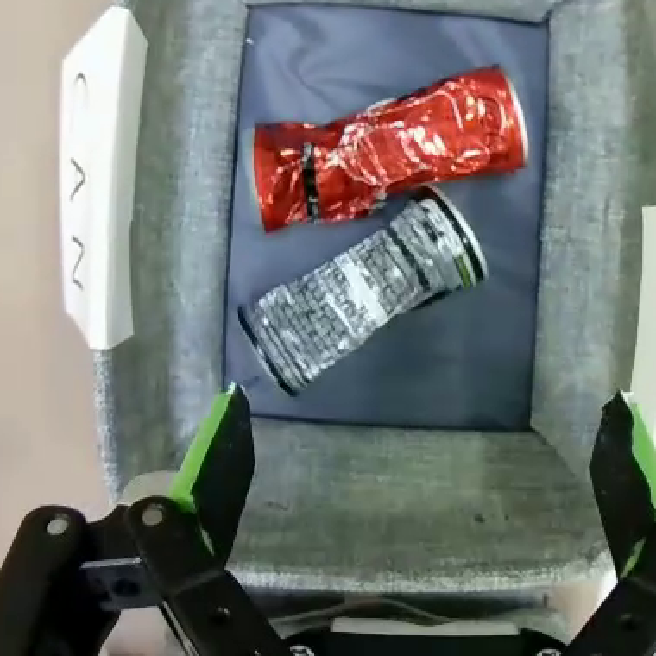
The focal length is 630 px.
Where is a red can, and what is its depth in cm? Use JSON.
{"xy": [389, 149], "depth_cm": 27.4}
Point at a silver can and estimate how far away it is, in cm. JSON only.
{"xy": [363, 290], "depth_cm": 27.0}
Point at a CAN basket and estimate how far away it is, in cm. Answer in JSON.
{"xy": [171, 183], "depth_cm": 28.3}
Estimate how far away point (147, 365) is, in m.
0.258
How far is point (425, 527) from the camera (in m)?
0.271
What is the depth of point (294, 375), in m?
0.272
